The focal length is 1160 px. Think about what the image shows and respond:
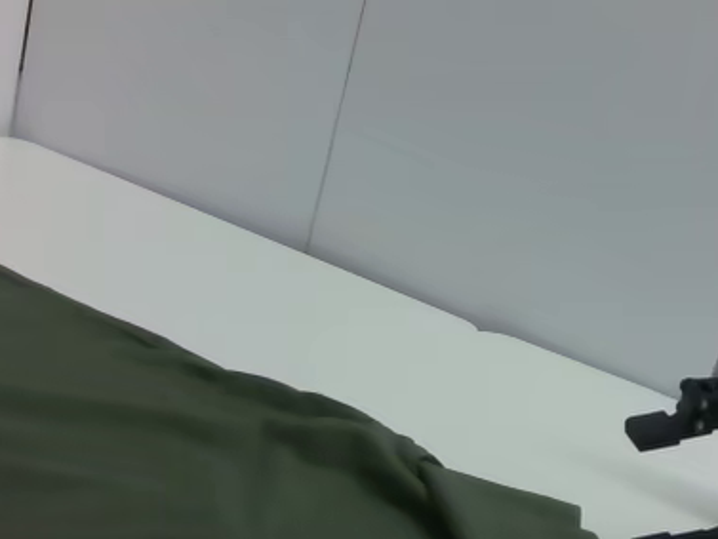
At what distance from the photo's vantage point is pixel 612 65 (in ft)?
2.87

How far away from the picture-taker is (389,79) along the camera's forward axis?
967 millimetres

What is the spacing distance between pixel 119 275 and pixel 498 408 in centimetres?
28.4

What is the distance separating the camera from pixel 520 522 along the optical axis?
1.792ft

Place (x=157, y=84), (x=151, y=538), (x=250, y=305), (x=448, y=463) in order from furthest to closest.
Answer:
(x=157, y=84)
(x=250, y=305)
(x=448, y=463)
(x=151, y=538)

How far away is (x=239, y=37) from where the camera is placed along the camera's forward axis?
1.04 m

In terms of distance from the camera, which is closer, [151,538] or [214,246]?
[151,538]

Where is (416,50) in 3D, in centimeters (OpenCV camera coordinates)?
(4.6, -17.7, 95.3)

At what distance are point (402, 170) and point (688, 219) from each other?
23.7 centimetres

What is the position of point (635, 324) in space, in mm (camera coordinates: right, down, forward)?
(209, 42, 882)

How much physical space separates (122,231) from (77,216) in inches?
1.63

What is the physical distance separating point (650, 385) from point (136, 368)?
0.42 m

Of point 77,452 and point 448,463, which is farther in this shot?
point 448,463

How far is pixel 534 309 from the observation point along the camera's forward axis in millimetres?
923

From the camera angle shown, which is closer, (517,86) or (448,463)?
(448,463)

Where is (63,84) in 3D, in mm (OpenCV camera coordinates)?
(-287, -179, 1141)

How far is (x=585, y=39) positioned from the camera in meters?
0.88

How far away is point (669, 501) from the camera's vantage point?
65.8cm

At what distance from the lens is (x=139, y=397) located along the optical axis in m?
0.60

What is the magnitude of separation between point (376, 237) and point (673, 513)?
41.7 centimetres

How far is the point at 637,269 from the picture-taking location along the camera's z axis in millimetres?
878

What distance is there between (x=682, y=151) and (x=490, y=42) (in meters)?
0.17

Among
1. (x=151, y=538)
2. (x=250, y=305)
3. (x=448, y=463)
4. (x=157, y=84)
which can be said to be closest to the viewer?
(x=151, y=538)
